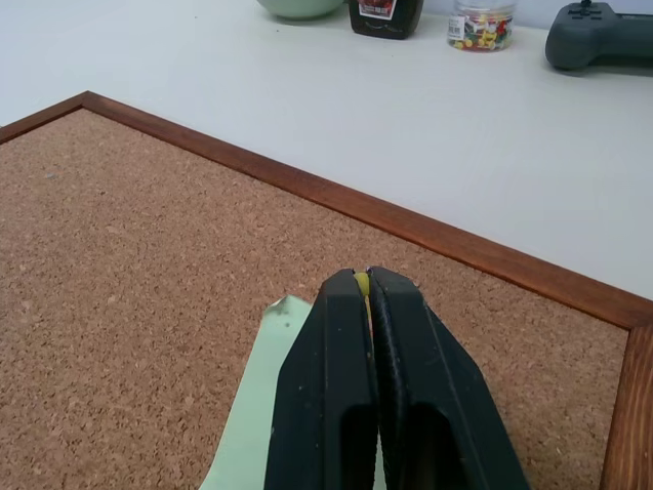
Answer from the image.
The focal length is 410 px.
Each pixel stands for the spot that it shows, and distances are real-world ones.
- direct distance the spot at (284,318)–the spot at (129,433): 2.5 in
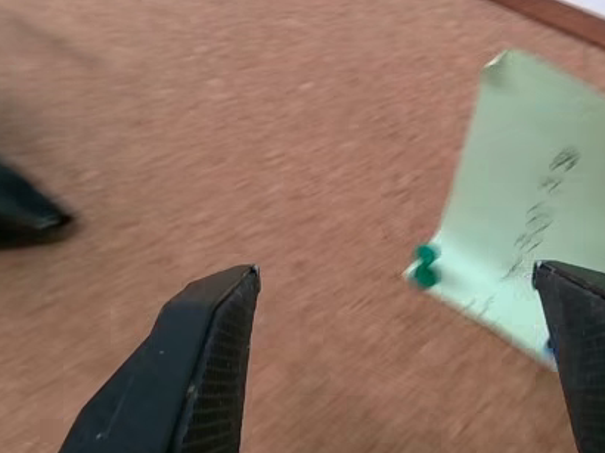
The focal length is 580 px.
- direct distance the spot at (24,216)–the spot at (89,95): 2.7 in
